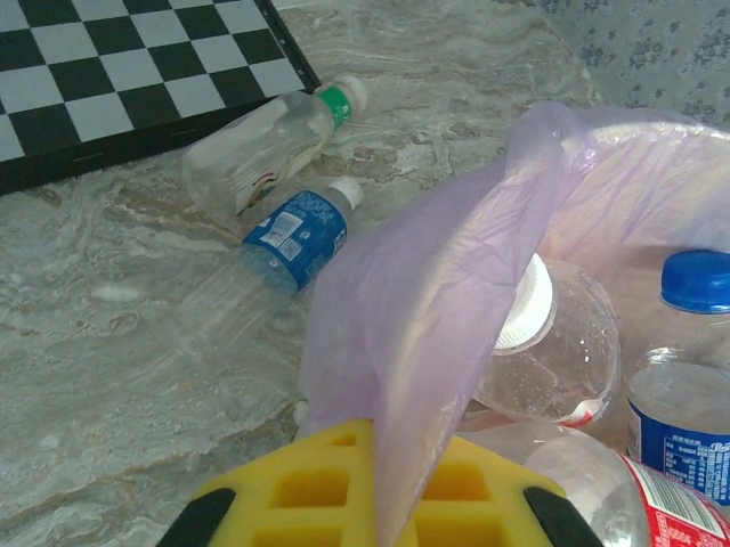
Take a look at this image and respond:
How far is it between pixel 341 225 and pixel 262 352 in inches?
4.95

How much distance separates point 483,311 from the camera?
7.9cm

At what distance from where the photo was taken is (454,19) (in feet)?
1.966

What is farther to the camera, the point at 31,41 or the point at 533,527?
the point at 31,41

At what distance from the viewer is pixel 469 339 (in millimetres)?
75

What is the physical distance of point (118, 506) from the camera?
1.013ft

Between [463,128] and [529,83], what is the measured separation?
0.147 metres

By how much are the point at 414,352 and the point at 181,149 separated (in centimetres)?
40.8

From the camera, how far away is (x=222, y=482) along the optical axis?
0.065m

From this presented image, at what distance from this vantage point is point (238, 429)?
1.143ft

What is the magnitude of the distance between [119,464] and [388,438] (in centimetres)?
32.7

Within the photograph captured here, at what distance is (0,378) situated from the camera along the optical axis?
1.034 feet

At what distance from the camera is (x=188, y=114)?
388 mm

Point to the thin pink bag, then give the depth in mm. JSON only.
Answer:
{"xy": [434, 296], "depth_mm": 79}

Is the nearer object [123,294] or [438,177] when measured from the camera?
[123,294]

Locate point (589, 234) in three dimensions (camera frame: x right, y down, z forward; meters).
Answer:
(0.080, -0.015, 0.163)

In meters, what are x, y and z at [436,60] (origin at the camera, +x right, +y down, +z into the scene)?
(0.083, -0.269, 0.560)
